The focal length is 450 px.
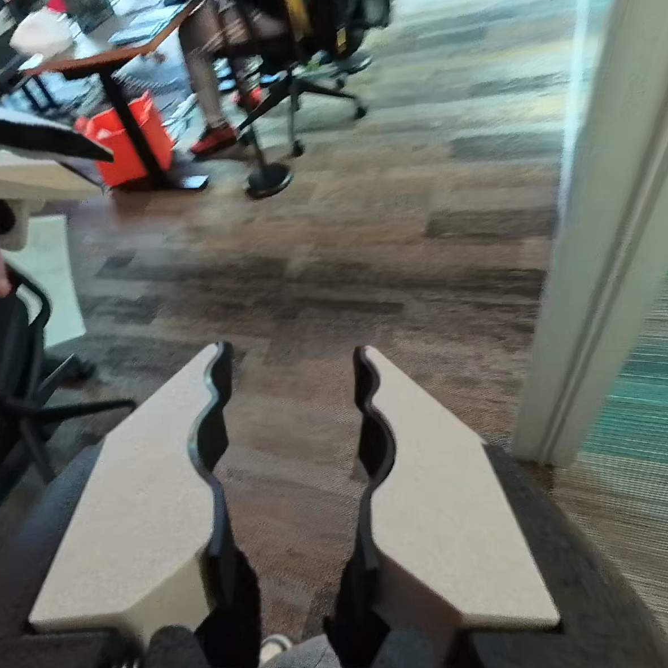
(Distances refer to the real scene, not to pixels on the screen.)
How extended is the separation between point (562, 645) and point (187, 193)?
2.66 metres

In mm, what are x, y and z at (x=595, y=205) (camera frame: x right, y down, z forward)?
(326, -154, 634)

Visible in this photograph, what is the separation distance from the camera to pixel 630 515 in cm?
104.7

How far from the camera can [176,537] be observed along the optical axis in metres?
0.07

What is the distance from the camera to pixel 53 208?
2707mm

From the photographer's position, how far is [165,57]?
12.683 feet

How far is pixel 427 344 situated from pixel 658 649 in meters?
1.46

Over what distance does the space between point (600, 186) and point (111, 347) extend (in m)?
1.74

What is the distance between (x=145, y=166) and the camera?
7.982 feet

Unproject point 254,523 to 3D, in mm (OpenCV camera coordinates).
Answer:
(-228, 535, 1193)

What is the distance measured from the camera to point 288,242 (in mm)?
1999

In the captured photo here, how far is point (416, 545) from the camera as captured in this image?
7.0cm

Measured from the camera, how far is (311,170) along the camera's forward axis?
7.618ft

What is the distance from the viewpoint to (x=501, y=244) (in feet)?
5.62

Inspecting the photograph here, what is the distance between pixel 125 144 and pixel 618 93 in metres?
2.52

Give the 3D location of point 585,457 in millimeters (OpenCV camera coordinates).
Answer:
(619, 318, 1155)
